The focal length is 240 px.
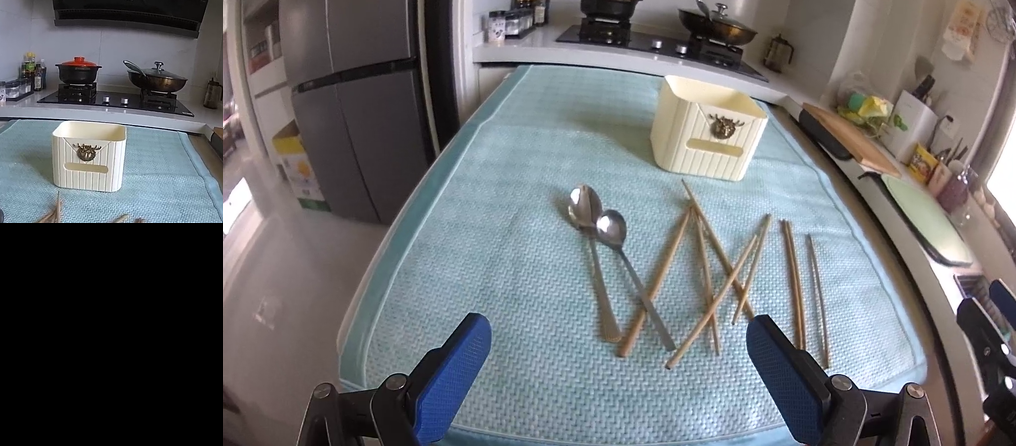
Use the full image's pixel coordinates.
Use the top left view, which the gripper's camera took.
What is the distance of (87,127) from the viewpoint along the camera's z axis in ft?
2.000

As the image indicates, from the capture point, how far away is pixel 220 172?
2.177ft

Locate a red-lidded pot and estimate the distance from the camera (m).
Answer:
(77, 68), 1.219 m

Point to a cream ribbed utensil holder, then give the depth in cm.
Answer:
(89,156), 49.4 cm

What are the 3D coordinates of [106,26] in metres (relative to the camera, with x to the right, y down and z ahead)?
(-0.035, -0.575, 1.496)

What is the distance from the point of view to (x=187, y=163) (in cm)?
70.9

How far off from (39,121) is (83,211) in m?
0.665

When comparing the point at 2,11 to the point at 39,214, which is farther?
the point at 2,11

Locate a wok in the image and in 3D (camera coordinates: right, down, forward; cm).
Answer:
(155, 77), at (21.4, -17.2, 114.5)

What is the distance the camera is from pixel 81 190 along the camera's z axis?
517 mm

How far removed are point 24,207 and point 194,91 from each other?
53.87 inches

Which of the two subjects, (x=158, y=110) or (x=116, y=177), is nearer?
(x=116, y=177)

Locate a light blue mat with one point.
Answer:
[180,180]

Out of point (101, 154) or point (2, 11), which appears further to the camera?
point (2, 11)

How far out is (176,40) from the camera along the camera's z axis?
148.1cm

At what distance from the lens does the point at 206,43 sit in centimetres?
146.3

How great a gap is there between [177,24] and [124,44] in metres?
0.365

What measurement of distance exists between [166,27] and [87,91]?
24.97 inches

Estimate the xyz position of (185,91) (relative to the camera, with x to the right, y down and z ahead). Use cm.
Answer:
(49.1, -15.1, 154.2)

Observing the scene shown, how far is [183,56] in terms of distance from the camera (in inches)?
58.95

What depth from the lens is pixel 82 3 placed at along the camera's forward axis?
131.4 cm
